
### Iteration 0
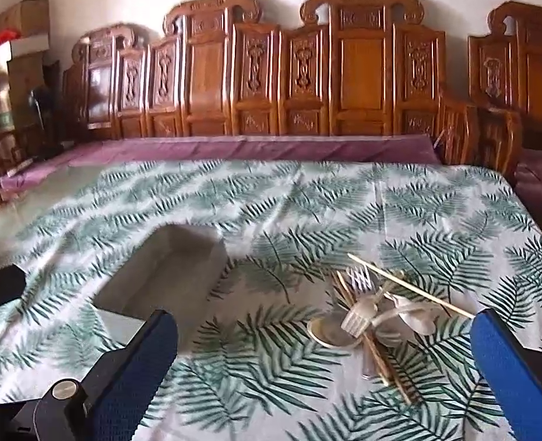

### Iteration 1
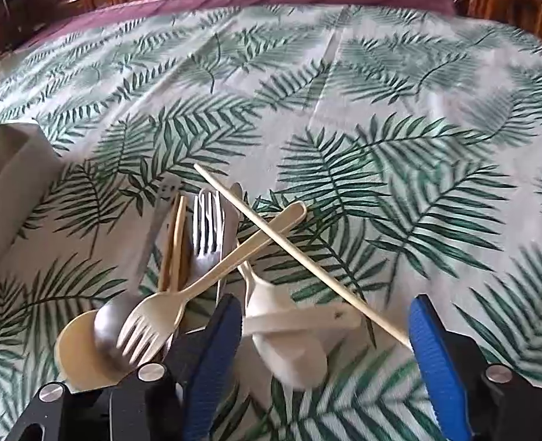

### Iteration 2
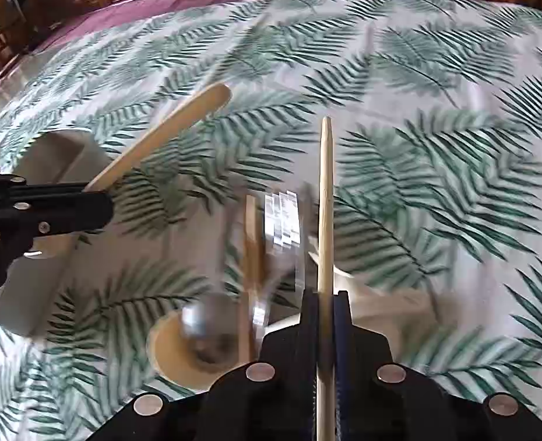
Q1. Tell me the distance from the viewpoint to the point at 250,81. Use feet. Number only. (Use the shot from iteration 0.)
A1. 4.9


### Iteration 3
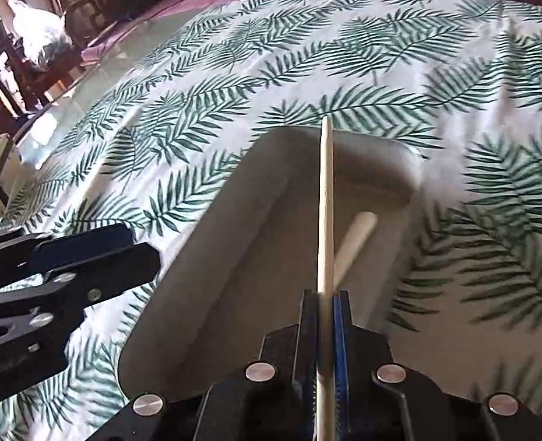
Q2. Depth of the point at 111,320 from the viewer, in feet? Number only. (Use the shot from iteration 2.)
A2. 0.8

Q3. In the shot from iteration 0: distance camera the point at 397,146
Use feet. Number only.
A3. 4.1

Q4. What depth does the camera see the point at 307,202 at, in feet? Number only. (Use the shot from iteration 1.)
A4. 0.8

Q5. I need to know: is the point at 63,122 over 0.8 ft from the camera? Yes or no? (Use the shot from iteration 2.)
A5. Yes.

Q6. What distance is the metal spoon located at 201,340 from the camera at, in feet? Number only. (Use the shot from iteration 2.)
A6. 0.7

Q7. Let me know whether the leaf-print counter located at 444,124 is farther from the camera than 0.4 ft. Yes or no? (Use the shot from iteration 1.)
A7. Yes.

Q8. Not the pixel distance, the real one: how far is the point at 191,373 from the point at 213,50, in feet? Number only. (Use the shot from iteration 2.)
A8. 1.4

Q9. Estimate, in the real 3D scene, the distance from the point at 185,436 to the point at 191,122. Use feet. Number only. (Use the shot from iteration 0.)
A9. 5.0

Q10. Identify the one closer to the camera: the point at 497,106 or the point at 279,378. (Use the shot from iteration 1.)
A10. point at 279,378

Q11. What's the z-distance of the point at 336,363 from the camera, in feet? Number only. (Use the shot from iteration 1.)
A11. 0.6

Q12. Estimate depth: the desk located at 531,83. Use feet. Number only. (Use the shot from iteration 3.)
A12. 0.9

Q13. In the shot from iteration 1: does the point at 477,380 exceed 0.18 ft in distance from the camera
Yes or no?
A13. Yes.

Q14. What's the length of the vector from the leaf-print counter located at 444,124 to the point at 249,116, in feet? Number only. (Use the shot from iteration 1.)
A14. 0.6

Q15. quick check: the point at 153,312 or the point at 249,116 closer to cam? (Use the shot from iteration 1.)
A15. point at 153,312

